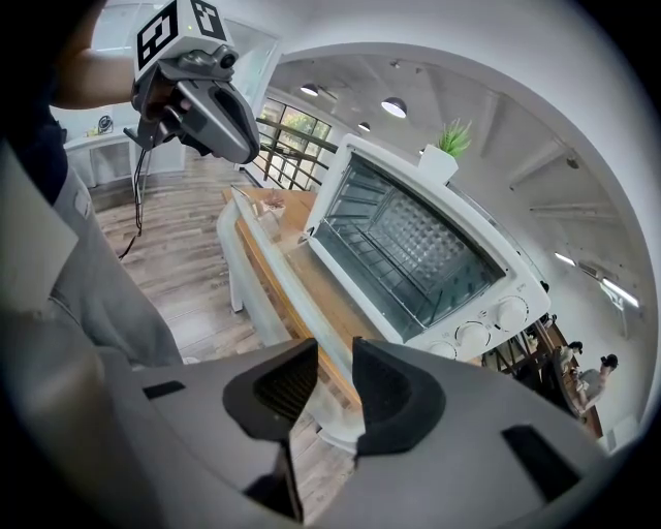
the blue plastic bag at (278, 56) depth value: Not in view.
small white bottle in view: No.
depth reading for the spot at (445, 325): 0.206m.
